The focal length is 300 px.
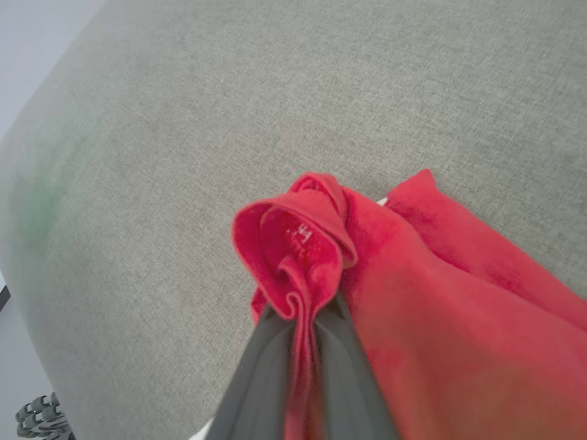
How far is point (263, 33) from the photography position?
0.776 feet

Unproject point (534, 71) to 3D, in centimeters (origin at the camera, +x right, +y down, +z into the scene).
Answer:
(12.3, -7.6, 14.8)

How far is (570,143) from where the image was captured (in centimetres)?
13.0

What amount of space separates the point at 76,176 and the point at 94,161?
0.085ft

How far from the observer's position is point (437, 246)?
0.405ft

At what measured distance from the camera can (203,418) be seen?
0.160 meters

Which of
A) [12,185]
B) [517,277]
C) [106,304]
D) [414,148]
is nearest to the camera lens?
[517,277]

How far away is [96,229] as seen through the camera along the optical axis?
0.241 m

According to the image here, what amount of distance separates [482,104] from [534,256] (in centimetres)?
8.1

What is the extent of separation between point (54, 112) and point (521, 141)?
45.1 cm

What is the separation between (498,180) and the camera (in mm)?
135

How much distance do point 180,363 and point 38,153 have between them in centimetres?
31.2

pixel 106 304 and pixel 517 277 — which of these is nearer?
pixel 517 277

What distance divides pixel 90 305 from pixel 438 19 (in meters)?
0.309

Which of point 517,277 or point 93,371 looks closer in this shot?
point 517,277

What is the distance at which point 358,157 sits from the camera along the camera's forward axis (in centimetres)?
16.5

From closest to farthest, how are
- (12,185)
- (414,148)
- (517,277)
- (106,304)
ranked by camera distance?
(517,277) < (414,148) < (106,304) < (12,185)

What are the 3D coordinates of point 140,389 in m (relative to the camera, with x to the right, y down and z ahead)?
(-0.093, 0.104, 0.184)

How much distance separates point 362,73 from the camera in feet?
0.608

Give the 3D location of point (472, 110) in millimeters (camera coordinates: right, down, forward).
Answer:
(92, -56, 151)

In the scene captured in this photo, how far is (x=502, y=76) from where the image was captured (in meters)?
0.153

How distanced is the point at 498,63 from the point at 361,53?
78mm

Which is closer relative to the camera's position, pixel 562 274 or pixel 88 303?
pixel 562 274
